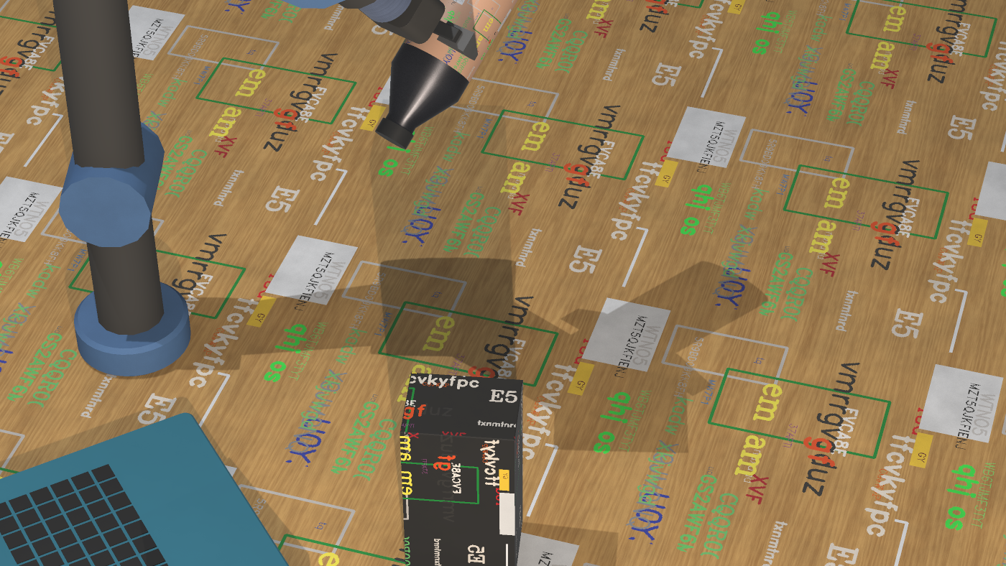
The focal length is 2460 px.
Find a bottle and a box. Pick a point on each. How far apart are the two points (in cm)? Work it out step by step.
Bottle: pixel (438, 68), depth ≈ 202.5 cm
Box: pixel (462, 470), depth ≈ 198.2 cm
Difference across the image ≈ 32.9 cm
Depth difference = 202.5 − 198.2 = 4.3 cm
Distance = √(difference across the image² + depth difference²) = √(32.9² + 4.3²) = 33.2 cm
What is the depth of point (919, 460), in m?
2.172
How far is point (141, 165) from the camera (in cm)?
214.3
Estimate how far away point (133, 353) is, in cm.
223.4
